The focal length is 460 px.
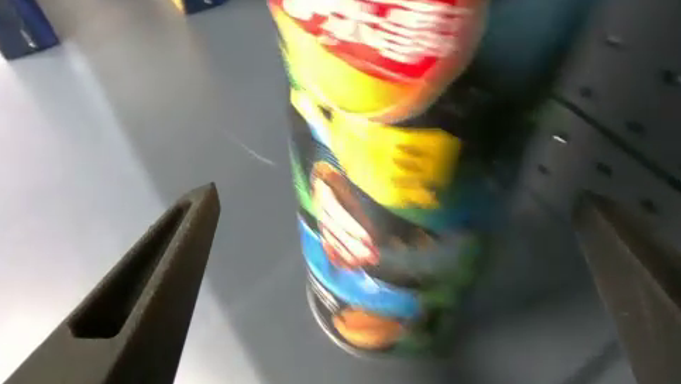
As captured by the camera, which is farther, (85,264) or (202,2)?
(202,2)

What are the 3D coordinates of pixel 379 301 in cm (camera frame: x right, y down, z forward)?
(1.3, 3.5, 14.5)

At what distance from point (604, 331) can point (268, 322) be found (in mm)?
155

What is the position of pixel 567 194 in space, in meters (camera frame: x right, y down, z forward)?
(0.112, 0.001, 0.219)

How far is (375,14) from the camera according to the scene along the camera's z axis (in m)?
0.070

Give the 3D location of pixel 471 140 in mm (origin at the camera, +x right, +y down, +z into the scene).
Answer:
(26, -10, 89)

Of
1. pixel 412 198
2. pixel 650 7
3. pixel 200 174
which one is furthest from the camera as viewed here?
pixel 200 174

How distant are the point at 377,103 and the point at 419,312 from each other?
0.292 ft

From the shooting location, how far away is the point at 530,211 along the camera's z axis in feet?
0.786

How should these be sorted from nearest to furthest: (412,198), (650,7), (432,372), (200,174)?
(412,198)
(650,7)
(432,372)
(200,174)

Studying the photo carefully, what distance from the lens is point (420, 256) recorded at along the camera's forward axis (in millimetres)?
121

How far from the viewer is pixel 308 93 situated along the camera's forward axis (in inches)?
3.78

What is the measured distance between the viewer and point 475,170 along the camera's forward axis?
9.6 cm

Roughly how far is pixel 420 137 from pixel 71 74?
1.018 ft

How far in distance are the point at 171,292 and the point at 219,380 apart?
0.389ft

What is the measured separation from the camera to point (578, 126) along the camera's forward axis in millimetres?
196

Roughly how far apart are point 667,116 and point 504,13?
0.131m

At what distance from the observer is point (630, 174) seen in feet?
0.605

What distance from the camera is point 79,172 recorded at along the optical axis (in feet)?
0.869

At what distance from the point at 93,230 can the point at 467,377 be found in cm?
19.7

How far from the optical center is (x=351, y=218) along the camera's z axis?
0.381 feet

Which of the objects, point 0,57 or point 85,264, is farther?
point 0,57

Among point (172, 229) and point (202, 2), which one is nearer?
point (172, 229)
